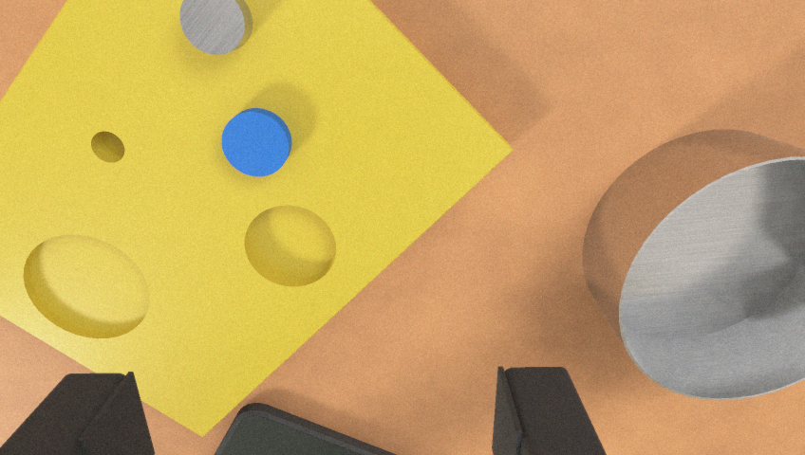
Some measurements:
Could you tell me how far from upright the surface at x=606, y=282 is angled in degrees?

Approx. 2 degrees.

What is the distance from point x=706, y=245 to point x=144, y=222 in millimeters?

Approx. 231 mm.

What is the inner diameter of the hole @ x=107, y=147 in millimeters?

Approx. 12 mm.

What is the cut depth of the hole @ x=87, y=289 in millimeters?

Approx. 5 mm.

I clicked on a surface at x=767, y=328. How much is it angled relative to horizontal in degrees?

Approx. 88 degrees.

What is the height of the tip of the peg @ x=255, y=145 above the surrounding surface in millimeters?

Approx. 7 mm.

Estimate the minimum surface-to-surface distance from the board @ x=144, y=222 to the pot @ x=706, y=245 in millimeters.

Approx. 47 mm.

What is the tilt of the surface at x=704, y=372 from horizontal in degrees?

Approx. 88 degrees.

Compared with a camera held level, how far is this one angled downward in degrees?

Approx. 66 degrees.

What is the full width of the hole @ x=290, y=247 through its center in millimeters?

Approx. 37 mm.

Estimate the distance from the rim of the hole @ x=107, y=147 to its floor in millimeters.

Approx. 9 mm.

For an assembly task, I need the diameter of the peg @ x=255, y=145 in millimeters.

Approx. 24 mm.

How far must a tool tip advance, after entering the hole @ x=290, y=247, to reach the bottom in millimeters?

Approx. 7 mm.

